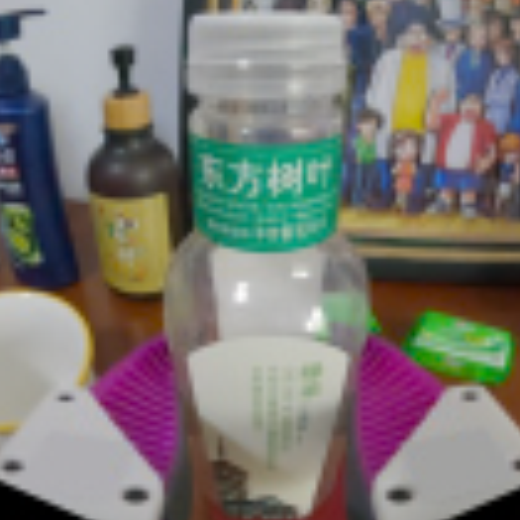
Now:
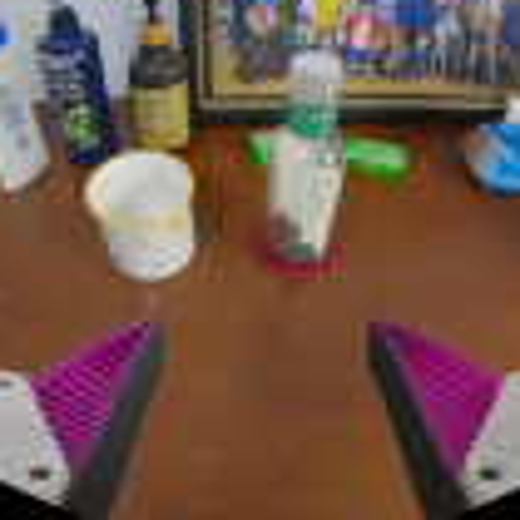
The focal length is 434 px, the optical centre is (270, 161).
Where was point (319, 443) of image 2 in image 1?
out of view
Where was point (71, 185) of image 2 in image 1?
hidden
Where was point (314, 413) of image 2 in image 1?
out of view
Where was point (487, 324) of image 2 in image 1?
out of view
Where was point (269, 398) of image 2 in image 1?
out of view
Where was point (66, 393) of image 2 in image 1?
on the gripper
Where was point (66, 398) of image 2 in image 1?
on the gripper
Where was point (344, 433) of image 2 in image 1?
out of view
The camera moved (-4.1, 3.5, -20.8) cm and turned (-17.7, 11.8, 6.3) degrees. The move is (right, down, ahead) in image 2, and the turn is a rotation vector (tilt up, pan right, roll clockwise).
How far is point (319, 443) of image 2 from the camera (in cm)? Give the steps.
In image 1: out of view, so can't triangulate
Depth by eye ≈ 27.9 cm
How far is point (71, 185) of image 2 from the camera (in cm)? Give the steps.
In image 1: hidden, so can't triangulate
Depth by eye ≈ 49.0 cm
